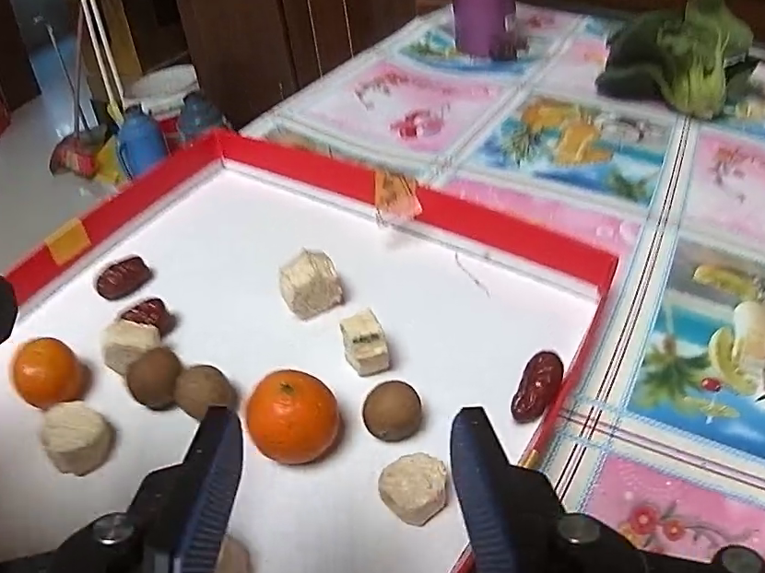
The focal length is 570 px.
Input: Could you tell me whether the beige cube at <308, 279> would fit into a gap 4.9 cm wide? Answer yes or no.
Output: Yes
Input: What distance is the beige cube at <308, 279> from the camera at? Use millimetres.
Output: 240
